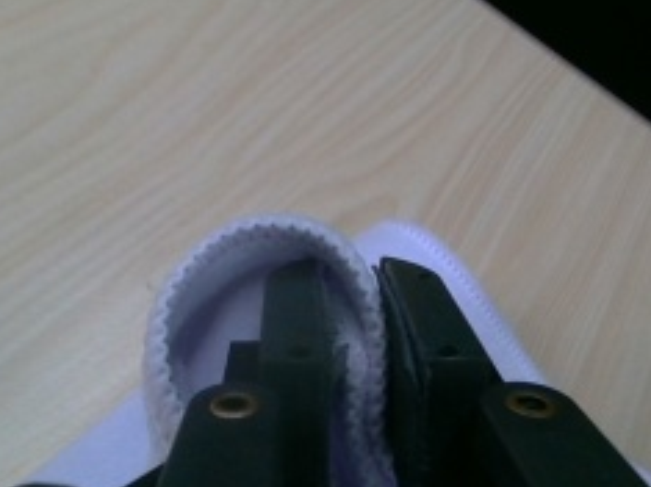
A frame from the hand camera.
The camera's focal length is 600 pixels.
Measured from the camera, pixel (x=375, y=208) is 0.257 m away.
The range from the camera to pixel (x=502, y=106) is 0.334 m.
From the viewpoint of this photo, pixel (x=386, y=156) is 0.278 m away.
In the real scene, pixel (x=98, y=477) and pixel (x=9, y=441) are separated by 0.026 m, point to point.
